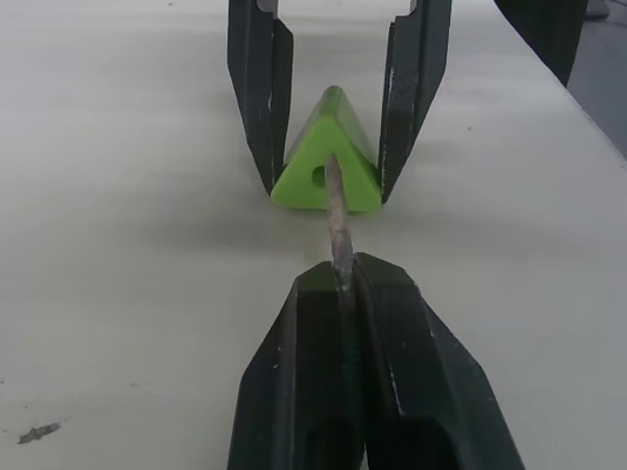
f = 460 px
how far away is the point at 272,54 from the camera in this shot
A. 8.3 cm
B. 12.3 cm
B
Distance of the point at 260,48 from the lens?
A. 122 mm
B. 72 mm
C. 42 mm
A
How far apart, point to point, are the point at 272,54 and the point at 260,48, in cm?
0.3 cm
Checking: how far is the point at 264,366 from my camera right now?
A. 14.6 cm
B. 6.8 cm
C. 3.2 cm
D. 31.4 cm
B
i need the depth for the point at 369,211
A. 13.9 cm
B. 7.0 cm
A
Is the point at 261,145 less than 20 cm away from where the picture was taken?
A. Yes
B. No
A
